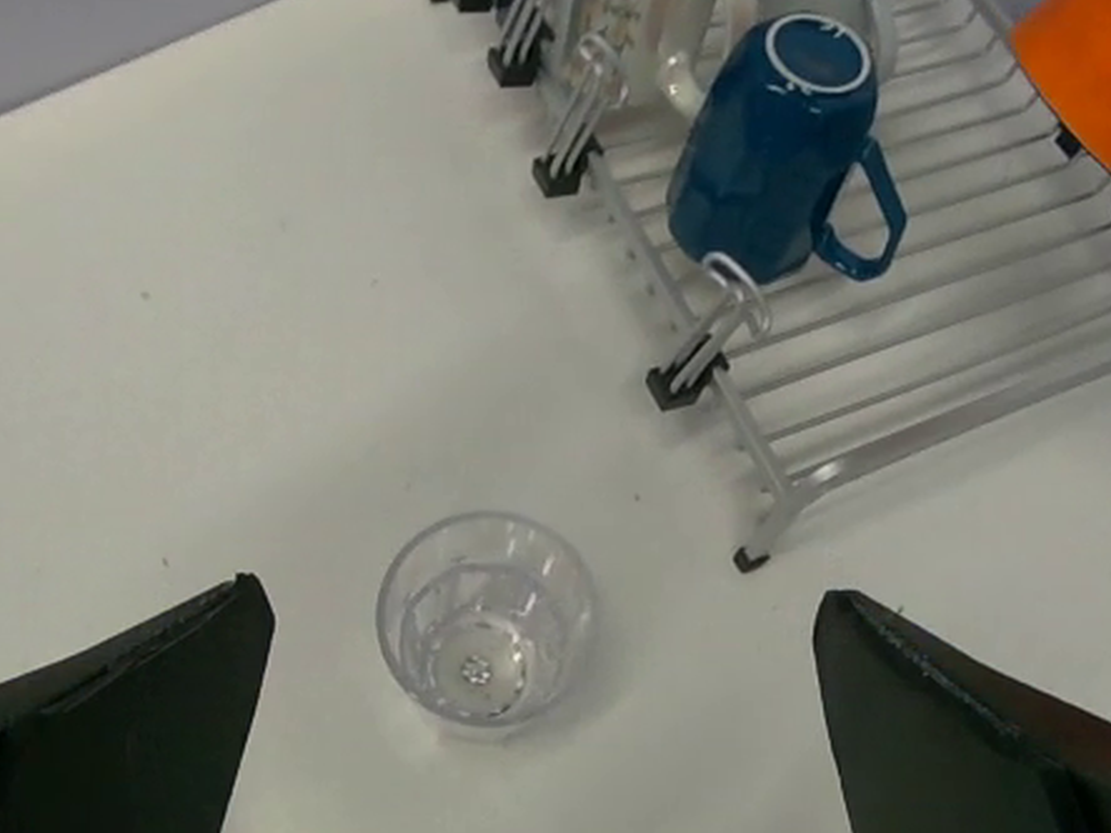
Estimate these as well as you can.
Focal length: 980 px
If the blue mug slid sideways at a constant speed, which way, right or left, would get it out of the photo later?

left

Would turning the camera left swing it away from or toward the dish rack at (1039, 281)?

away from

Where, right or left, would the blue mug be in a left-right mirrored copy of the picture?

left

